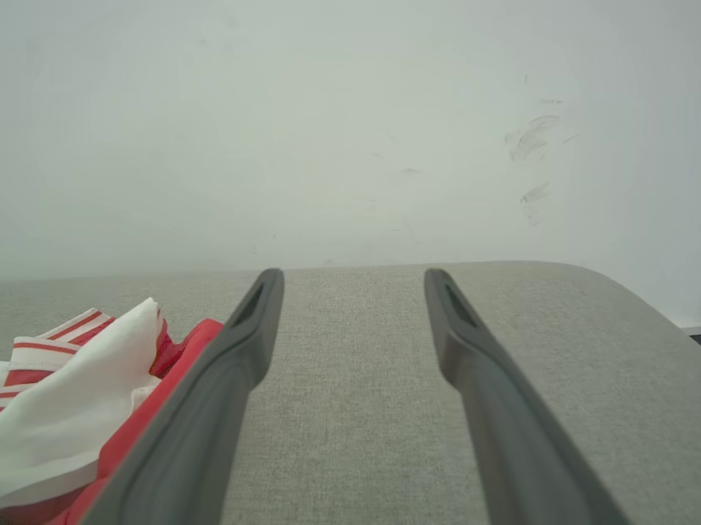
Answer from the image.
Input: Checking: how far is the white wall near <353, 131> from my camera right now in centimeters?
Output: About 53.8 cm.
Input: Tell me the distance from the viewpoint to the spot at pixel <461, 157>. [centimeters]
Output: About 55.7 cm.
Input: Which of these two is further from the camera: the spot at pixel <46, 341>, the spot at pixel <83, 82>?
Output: The spot at pixel <83, 82>.
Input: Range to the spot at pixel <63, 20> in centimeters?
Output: About 46.3 cm.
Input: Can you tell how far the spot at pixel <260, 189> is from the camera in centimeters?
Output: About 57.6 cm.
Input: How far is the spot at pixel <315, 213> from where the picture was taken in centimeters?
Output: About 59.7 cm.
